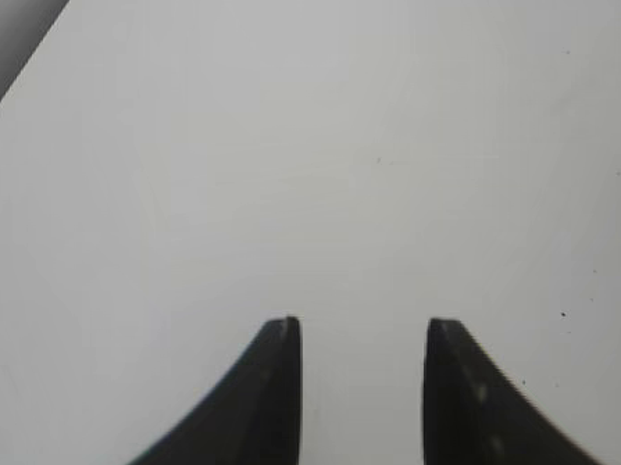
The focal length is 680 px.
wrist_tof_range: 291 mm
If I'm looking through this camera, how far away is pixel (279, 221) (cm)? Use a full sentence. The range from the camera to pixel (279, 221) is 41.8 centimeters.
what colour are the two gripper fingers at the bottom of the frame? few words Black
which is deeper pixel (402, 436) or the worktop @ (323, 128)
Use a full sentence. In terms of distance to the camera, between pixel (402, 436) and the worktop @ (323, 128) the larger belongs to the worktop @ (323, 128).
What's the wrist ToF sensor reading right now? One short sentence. The wrist ToF sensor reads 291 mm.
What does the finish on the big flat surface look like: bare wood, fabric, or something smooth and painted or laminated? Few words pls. Smooth, painted or laminated
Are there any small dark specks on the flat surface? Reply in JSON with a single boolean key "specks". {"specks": true}
